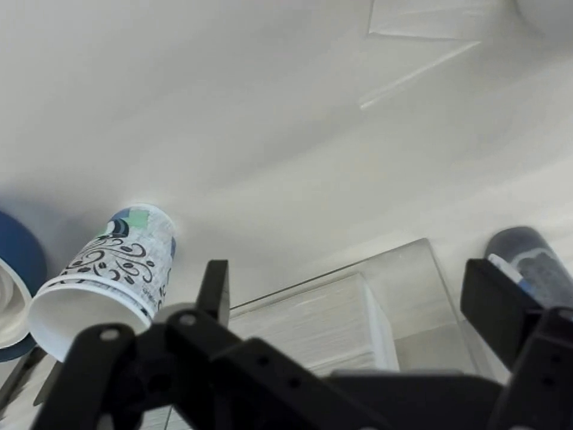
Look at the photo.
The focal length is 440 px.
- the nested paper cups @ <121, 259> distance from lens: 0.302 m
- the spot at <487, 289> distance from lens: 0.145 m
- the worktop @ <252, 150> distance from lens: 0.349 m
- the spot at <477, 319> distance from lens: 0.152 m
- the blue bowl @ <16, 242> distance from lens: 0.368 m
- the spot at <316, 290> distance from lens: 0.420 m
